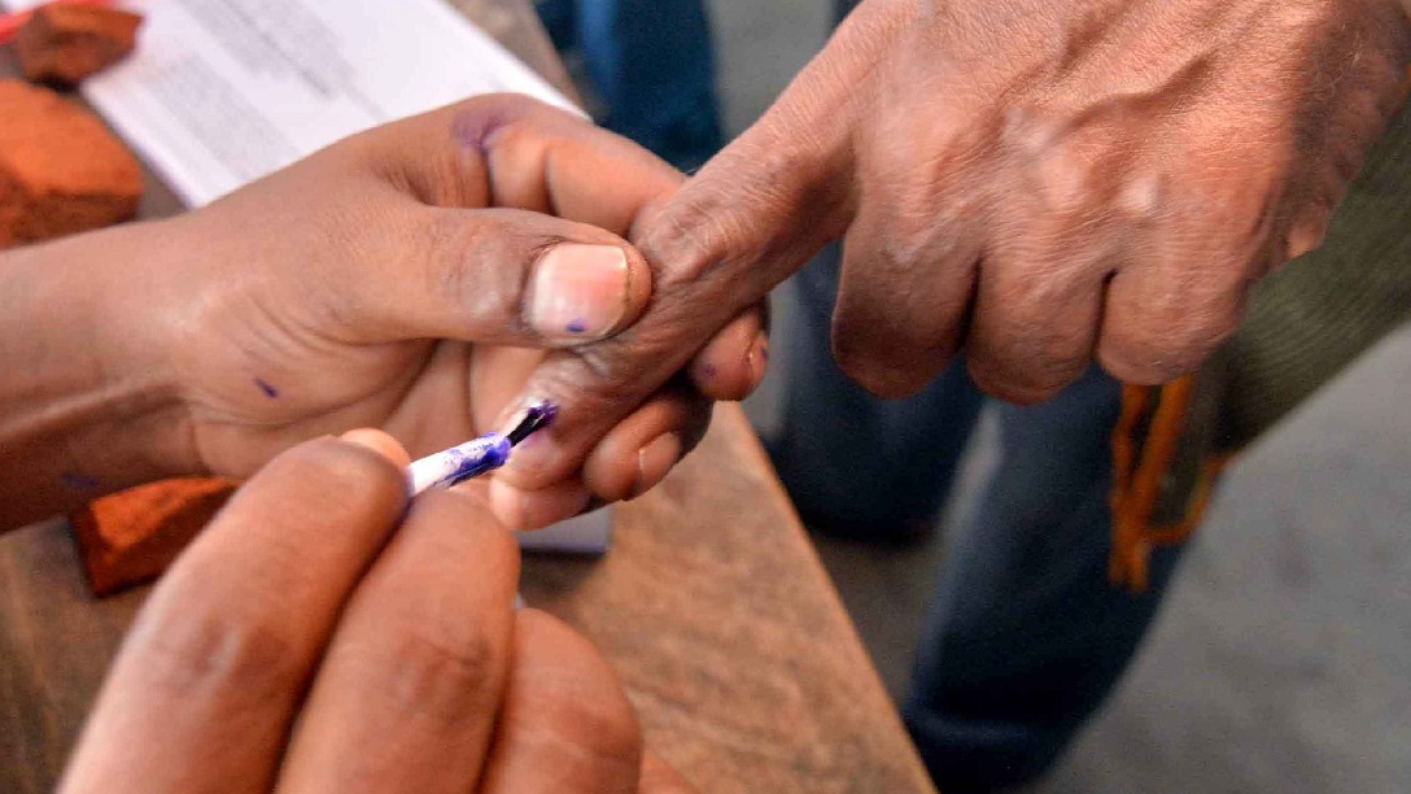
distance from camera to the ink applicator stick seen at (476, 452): 320 mm
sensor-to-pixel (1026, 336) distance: 342 mm
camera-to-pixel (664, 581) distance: 357 mm
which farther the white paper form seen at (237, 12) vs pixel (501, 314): the white paper form seen at (237, 12)
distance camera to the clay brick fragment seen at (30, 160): 402 mm
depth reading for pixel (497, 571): 268 mm
